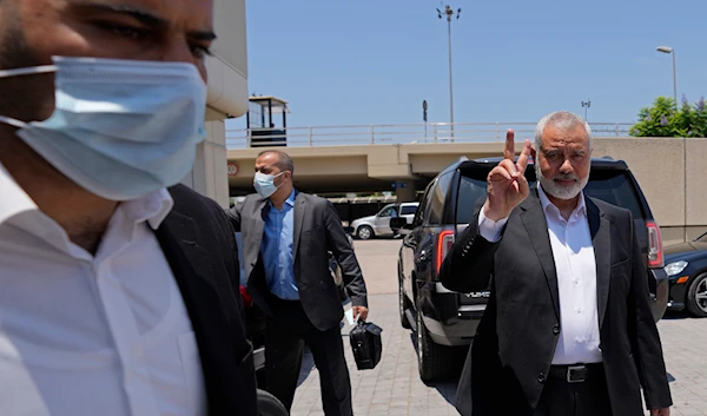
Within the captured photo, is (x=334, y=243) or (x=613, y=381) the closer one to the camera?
(x=613, y=381)

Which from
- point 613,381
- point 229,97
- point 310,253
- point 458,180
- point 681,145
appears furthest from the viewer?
point 681,145

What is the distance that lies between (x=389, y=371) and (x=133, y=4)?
5.57 metres

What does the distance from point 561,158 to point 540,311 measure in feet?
2.44

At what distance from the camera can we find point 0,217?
39.8 inches

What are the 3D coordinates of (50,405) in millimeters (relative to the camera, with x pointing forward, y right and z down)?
(1056, -555, 362)

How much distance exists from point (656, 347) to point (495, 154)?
83.1ft

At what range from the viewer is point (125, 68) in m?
1.07

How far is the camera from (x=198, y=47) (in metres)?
1.24

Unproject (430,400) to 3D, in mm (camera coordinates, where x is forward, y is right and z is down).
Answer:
(5191, 695, 1729)

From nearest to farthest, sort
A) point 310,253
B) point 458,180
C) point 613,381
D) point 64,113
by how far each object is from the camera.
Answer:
point 64,113, point 613,381, point 310,253, point 458,180

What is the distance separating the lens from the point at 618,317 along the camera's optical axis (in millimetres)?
2609

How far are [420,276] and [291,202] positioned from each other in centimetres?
151

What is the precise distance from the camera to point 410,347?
7.15 m

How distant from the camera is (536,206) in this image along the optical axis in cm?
280

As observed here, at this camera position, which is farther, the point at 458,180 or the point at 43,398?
the point at 458,180

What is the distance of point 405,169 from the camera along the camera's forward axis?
27719 millimetres

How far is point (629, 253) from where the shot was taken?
2744mm

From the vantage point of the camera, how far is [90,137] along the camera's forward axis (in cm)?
105

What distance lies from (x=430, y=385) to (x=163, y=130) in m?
4.95

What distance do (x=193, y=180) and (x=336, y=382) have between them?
5.40m

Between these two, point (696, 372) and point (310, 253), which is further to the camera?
point (696, 372)

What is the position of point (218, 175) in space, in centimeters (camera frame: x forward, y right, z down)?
(1052, -246, -60)
